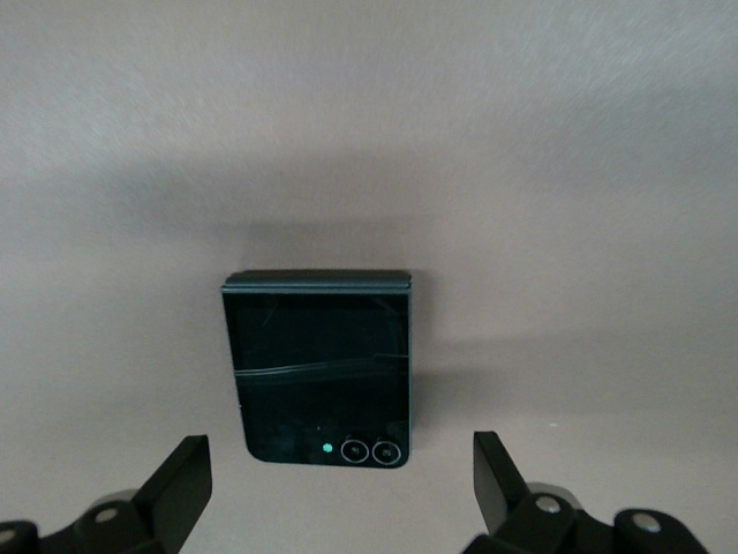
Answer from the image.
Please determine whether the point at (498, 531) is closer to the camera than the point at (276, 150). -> Yep.
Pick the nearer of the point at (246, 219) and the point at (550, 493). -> Looks like the point at (550, 493).
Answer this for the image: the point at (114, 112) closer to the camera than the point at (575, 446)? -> Yep.
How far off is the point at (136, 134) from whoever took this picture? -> I'd say 16.4 cm.
